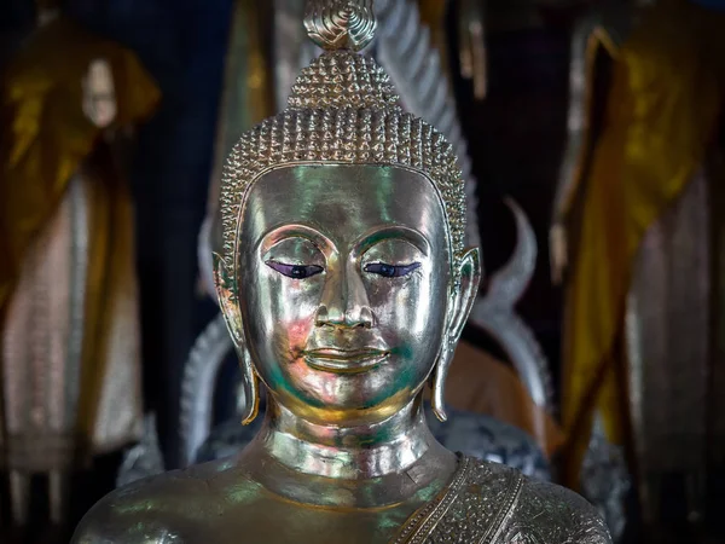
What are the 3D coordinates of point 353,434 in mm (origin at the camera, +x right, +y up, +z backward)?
(-11, -192, -1585)

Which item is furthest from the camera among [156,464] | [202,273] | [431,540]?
[202,273]

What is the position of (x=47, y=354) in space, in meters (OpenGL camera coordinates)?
(-0.83, -0.22, -3.55)

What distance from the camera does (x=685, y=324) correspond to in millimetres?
3434

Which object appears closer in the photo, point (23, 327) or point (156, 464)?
point (156, 464)

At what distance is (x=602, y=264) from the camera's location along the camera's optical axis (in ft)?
11.4

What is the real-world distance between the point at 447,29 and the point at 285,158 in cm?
223

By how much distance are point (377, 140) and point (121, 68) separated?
213 cm

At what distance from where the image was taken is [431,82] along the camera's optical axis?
303 centimetres

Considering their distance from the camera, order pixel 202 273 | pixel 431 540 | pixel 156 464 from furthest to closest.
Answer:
pixel 202 273 → pixel 156 464 → pixel 431 540

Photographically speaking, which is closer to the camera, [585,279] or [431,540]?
[431,540]

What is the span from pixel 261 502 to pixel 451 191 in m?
0.44

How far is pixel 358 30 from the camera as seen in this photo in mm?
1708

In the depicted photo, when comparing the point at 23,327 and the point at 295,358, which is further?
the point at 23,327

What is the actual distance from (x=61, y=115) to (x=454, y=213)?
2057 millimetres

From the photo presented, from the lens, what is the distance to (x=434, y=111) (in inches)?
117

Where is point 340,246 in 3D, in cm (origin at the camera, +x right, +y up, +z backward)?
(-3, 3, -152)

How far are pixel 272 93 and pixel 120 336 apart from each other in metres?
0.81

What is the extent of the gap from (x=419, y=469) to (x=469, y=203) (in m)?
1.17

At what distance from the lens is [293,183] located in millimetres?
1577

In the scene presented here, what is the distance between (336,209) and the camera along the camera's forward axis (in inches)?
60.7

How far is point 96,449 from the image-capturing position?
3643mm

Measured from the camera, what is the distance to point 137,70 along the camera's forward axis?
11.8ft
